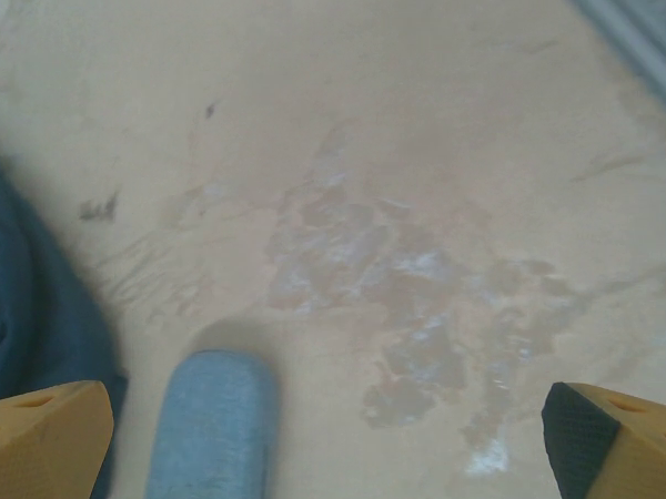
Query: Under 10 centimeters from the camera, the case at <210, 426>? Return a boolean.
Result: False
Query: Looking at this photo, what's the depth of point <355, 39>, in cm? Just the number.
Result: 28
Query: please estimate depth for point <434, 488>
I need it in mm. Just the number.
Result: 221
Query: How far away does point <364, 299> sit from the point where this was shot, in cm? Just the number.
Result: 24
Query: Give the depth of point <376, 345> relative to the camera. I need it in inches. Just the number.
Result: 9
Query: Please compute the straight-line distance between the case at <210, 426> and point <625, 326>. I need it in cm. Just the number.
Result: 21
